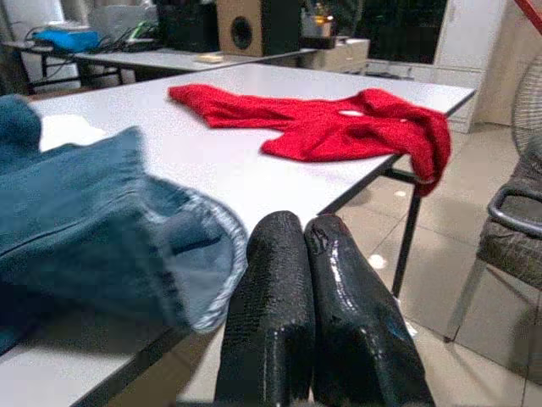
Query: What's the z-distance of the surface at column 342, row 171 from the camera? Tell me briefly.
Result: Looks like 15.1 inches.
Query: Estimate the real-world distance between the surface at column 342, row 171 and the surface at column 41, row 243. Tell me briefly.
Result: Best guess: 11.7 inches.
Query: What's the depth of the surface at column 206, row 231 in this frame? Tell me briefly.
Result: I'd estimate 9.2 inches.
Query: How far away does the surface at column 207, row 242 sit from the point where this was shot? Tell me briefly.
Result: About 9.2 inches.
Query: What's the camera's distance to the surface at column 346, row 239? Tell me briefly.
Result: Estimated at 3.0 inches.
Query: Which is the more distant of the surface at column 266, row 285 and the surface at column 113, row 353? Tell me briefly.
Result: It's the surface at column 113, row 353.
